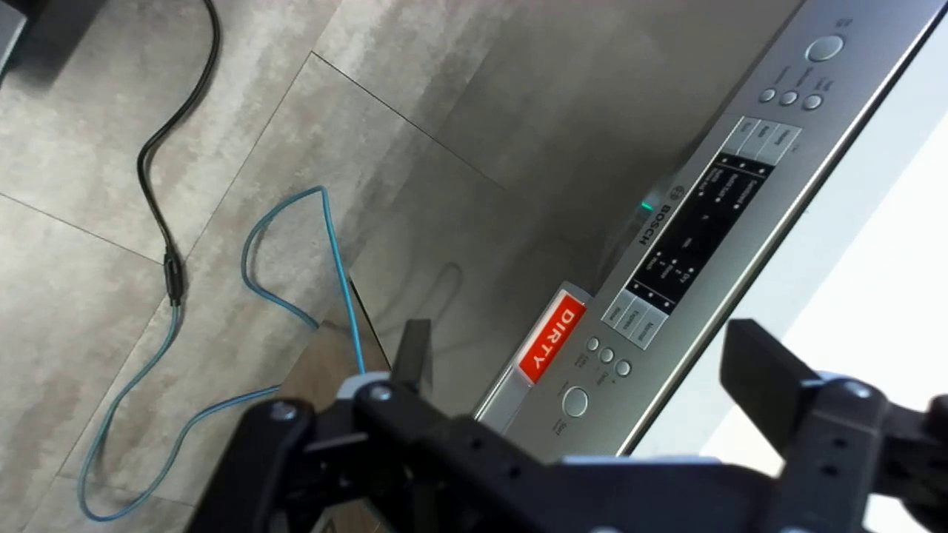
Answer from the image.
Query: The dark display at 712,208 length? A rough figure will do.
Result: Approximately 5 in.
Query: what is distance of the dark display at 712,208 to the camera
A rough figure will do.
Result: I'd estimate 15 in.
